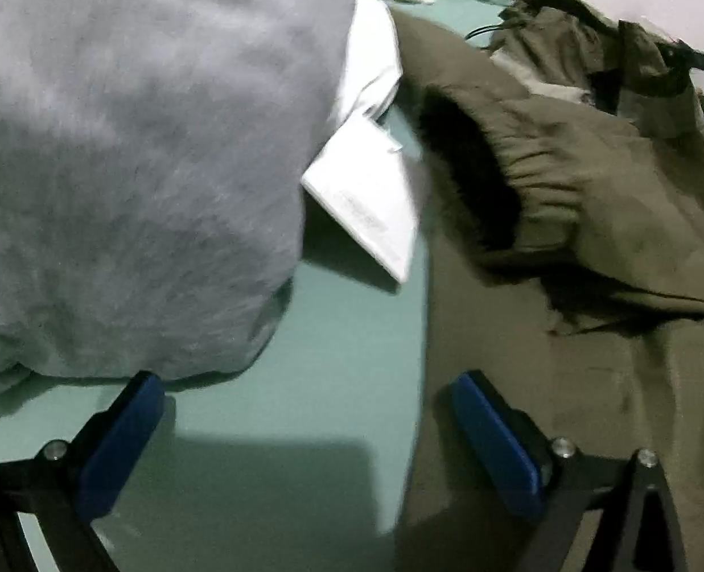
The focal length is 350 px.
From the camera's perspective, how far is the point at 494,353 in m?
0.139

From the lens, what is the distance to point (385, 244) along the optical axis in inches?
6.35

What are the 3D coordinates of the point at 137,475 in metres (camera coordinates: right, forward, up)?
(-0.084, 0.107, -0.079)

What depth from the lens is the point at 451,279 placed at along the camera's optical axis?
0.161 meters

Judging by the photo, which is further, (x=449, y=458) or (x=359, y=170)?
(x=359, y=170)

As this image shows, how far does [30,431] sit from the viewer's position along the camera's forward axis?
102 mm

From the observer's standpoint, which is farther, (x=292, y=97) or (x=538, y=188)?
(x=538, y=188)

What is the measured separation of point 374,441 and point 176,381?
0.086 metres

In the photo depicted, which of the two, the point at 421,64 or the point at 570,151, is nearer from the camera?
the point at 570,151

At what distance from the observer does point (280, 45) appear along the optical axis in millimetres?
87

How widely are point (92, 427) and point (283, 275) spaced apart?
8.2 centimetres

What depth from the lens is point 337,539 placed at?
10.6 centimetres

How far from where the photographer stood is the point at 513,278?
160 millimetres

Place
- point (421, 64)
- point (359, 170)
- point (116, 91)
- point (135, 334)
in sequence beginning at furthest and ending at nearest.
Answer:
point (421, 64) → point (359, 170) → point (135, 334) → point (116, 91)

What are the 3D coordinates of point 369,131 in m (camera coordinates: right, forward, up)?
(0.012, 0.191, 0.090)

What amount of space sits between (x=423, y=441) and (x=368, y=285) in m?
0.076

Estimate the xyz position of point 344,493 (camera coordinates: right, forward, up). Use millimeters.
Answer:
(-1, 116, -79)

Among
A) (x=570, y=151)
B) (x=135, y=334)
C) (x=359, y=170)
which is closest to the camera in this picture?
(x=135, y=334)

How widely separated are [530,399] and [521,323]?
3.6cm

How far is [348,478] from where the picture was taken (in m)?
0.119

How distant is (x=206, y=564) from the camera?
0.093 m

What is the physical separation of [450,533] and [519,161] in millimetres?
145

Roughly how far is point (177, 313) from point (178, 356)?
20mm
